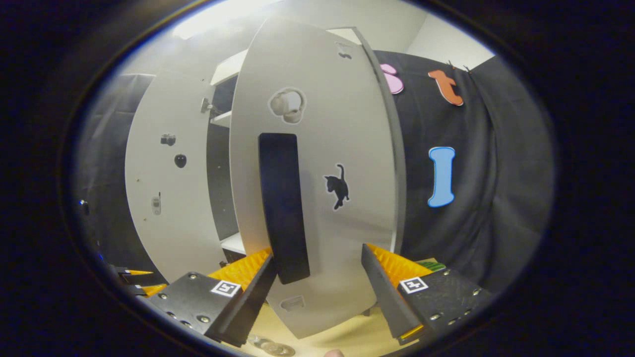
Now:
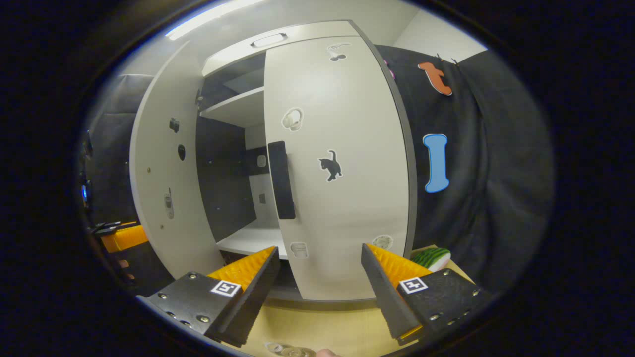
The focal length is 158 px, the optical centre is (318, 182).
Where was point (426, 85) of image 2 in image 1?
[436, 94]
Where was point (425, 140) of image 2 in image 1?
[431, 153]
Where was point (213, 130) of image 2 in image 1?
[224, 136]
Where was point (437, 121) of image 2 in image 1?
[446, 133]
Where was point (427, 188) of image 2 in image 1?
[430, 202]
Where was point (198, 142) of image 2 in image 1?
[208, 148]
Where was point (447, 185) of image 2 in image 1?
[451, 200]
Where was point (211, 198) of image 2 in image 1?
[218, 200]
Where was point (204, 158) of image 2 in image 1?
[213, 164]
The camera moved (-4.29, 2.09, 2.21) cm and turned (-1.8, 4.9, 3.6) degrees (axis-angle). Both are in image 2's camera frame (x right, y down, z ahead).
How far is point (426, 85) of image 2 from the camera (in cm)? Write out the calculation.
Match in image 1: (436, 94)
Lens distortion: too large to triangulate
Estimated depth ≈ 52.0 cm
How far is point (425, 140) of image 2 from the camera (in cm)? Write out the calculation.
Match in image 1: (431, 153)
Lens distortion: too large to triangulate
Estimated depth ≈ 58.8 cm
